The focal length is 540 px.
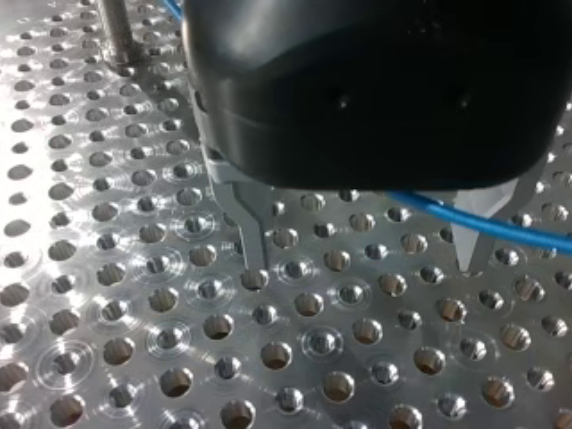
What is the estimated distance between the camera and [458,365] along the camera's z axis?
0.155 metres

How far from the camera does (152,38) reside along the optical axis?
0.906 ft

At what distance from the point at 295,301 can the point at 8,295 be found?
89 millimetres

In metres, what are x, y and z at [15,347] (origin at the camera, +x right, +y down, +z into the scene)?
(-0.077, 0.038, 0.162)

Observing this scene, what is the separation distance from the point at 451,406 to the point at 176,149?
0.140m

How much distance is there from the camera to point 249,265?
0.171m

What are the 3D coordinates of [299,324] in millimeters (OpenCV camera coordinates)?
(4, 34, 165)

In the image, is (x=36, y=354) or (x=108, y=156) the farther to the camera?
(x=108, y=156)

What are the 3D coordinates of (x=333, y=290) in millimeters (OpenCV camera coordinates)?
(15, 24, 173)

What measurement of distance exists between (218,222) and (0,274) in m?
0.070

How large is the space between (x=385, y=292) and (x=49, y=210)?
0.120 meters

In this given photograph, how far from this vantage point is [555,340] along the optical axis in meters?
0.160

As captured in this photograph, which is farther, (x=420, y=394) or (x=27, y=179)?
(x=27, y=179)

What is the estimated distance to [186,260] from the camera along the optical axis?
18.2 cm

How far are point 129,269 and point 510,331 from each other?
0.123 m

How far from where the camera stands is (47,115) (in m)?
0.234

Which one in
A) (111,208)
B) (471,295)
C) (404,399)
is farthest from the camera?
(111,208)

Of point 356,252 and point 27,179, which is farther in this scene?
point 27,179

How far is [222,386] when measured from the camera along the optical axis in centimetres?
15.2

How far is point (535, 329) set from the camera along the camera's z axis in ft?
0.533

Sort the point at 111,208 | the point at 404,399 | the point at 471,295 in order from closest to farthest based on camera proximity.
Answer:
1. the point at 404,399
2. the point at 471,295
3. the point at 111,208

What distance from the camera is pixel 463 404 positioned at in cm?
14.7
